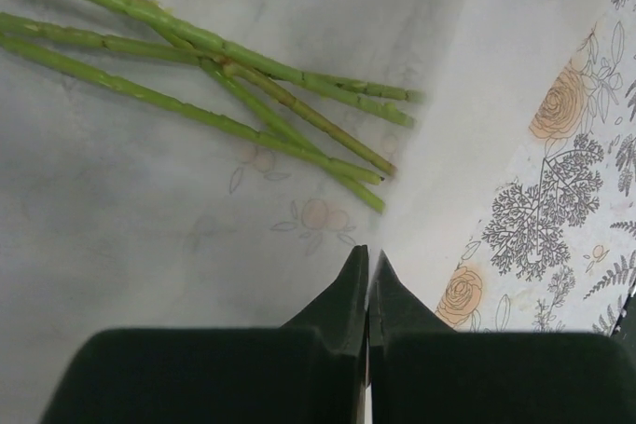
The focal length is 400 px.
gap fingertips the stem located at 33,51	127 millimetres.
